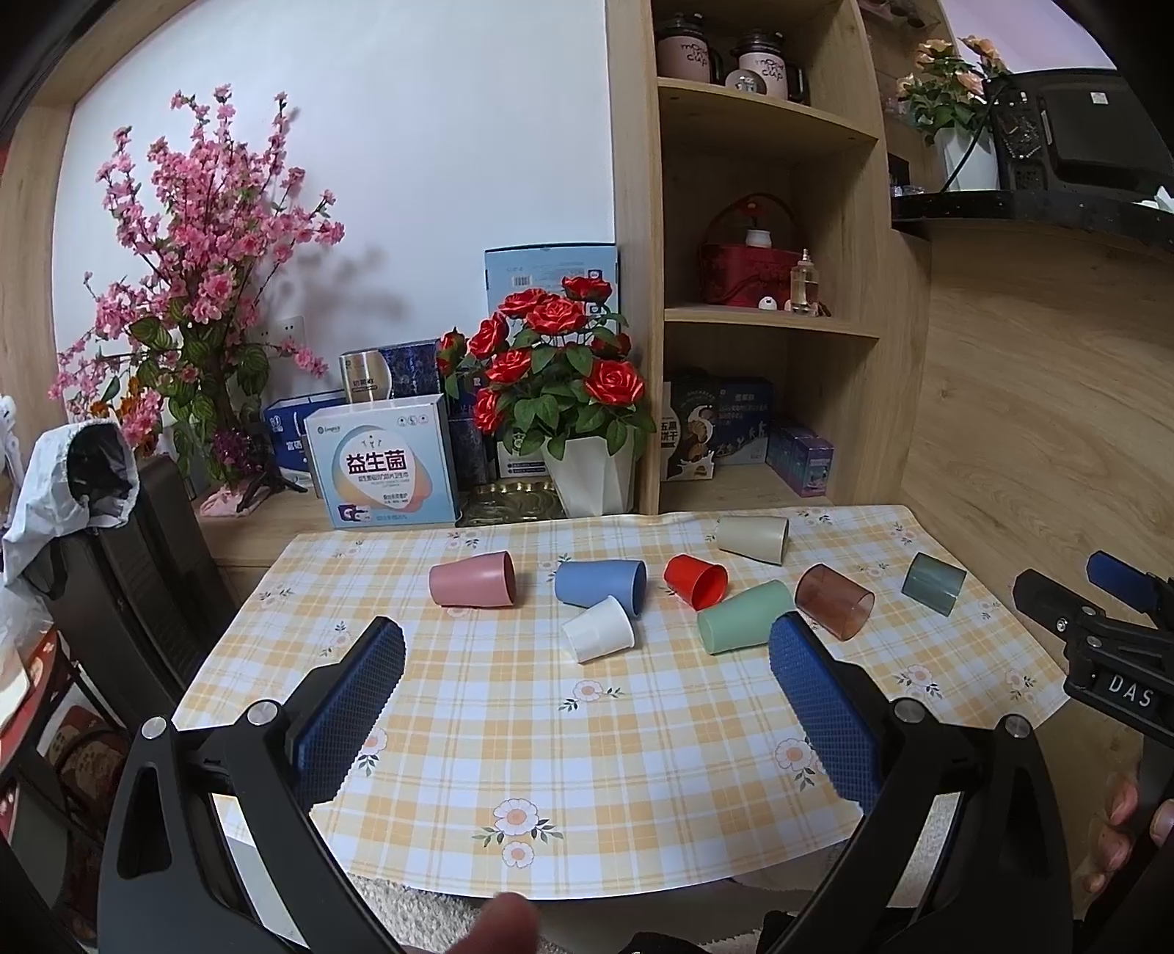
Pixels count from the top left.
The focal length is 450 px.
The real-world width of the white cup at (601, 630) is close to 69 millimeters.
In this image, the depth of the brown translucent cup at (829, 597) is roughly 485 millimeters.
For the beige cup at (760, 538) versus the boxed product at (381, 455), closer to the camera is the beige cup.
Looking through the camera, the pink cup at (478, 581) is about 545 millimeters away.
